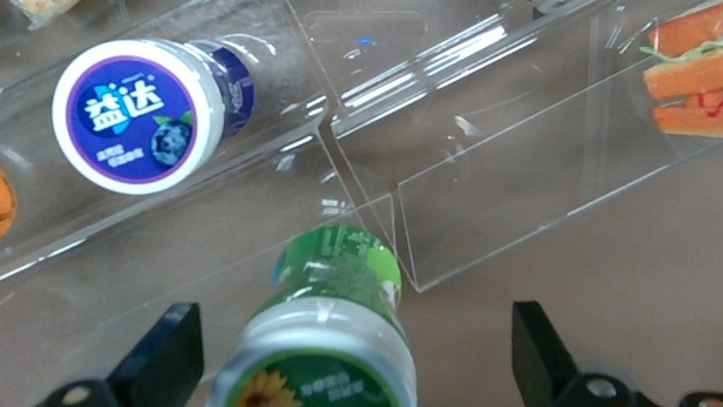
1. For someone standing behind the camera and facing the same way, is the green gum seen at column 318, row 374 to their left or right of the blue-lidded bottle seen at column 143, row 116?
right
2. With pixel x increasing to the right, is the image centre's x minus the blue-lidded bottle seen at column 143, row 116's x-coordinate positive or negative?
positive
